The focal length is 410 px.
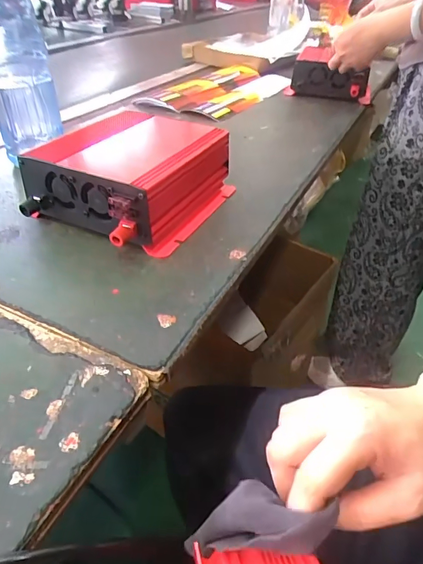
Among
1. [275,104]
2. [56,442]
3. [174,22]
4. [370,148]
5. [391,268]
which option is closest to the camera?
[56,442]

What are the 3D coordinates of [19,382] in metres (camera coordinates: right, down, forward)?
(-0.121, 0.063, 0.256)

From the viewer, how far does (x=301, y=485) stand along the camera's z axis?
223 millimetres

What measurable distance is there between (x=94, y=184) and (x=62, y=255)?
0.070 meters

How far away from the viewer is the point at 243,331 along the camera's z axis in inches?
40.22

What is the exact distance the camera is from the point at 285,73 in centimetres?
91.1

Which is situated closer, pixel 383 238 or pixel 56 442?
pixel 56 442

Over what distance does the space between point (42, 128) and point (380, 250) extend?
0.635 meters

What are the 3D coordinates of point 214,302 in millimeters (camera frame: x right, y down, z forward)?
(3, 17, 326)

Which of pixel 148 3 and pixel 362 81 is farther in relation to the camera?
pixel 148 3

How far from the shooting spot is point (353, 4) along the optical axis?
1244 mm

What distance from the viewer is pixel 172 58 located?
3.891 feet

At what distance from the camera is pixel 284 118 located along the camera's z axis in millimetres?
679

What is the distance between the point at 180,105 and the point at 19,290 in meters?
0.495

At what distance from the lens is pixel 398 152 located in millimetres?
693

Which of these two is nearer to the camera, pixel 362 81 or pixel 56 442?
pixel 56 442

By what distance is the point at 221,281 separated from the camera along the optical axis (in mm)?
346

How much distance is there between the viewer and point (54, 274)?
34.0cm

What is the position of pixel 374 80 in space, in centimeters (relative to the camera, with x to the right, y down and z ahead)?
(37.2, -45.8, 92.8)

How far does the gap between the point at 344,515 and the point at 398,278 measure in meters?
0.682

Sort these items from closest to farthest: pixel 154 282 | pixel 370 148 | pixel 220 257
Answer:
pixel 154 282
pixel 220 257
pixel 370 148

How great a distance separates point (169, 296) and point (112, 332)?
5.6cm

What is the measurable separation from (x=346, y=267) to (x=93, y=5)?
3.512ft
